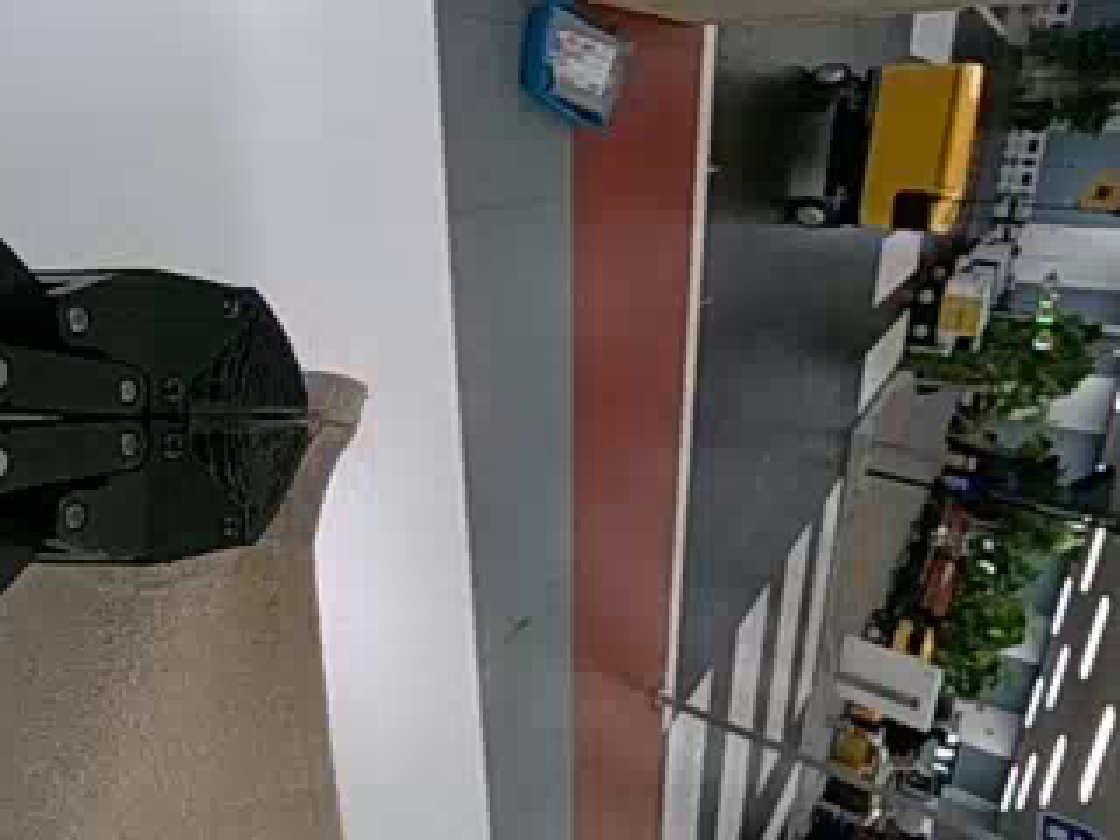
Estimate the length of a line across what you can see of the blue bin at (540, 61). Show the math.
Physical size ≈ 23.9 cm
Opposite edges: (522, 52), (618, 72)
Size in pixels = √((618 - 522)² + (72 - 52)²) = 98 px
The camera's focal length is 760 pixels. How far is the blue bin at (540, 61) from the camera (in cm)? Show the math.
Depth = focal length · physical size / size in pixels = 760 · 23.9 / 98 = 185.3 cm
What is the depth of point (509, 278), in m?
1.987
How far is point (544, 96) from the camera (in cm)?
182.3
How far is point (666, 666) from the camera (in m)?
3.579
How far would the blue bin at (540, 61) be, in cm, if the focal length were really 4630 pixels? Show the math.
Depth = focal length · physical size / size in pixels = 4630 · 23.9 / 98 = 1129.2 cm
